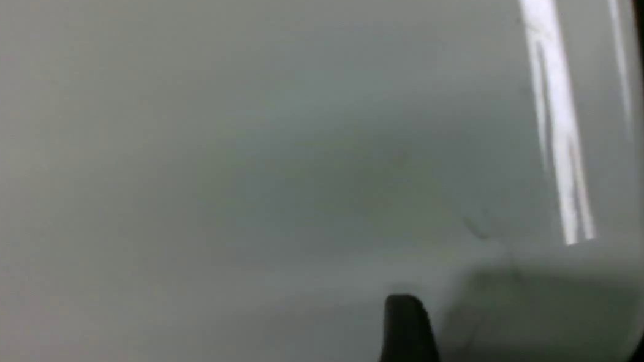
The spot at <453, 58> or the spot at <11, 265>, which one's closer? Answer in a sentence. In the comparison between the spot at <11, 265> and the spot at <453, 58>, the closer to the camera is the spot at <453, 58>.
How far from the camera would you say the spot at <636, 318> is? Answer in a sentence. The z-distance from the camera to the spot at <636, 318> is 0.129 m.
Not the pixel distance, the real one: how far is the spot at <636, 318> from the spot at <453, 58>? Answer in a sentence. The actual distance between the spot at <636, 318> and the spot at <453, 58> is close to 0.074 m.
